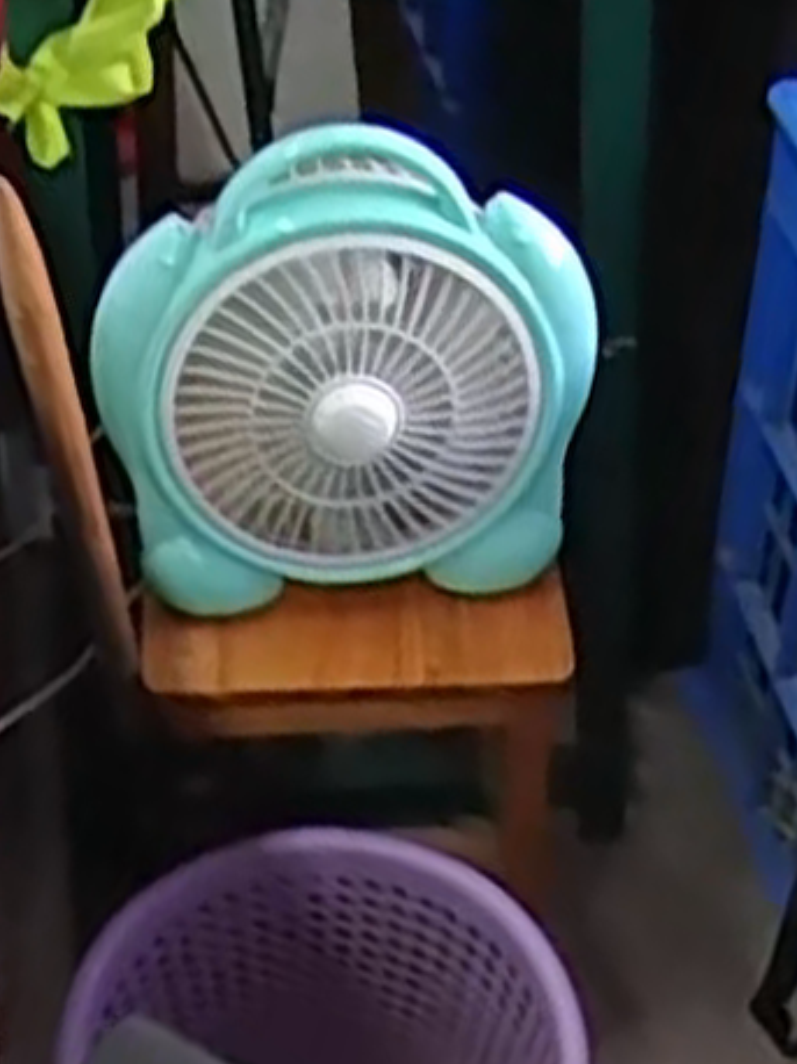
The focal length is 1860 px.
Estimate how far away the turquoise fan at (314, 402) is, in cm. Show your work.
Edges: (89, 369), (597, 369)
Actual size ≈ 25.2 cm
Size in pixels = 597 − 89 = 508 px
Distance from the camera = focal length × actual size ÷ size in pixels = 1860 × 25.2 ÷ 508 = 92.3 cm
